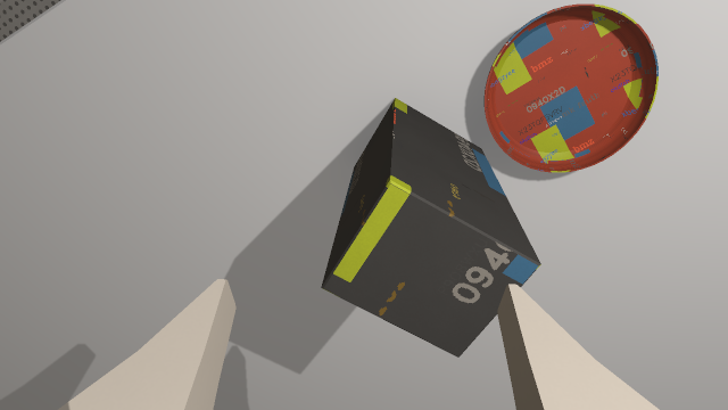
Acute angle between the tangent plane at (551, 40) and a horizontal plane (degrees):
0°
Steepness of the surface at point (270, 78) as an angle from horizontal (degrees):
0°
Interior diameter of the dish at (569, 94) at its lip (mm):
94 millimeters
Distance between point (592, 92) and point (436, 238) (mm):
172 millimeters
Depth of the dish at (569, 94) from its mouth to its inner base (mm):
13 millimeters
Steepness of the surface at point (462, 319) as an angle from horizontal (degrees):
0°
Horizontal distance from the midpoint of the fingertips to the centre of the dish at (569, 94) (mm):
107 millimeters
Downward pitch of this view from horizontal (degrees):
65°
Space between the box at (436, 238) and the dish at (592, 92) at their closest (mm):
10 millimeters
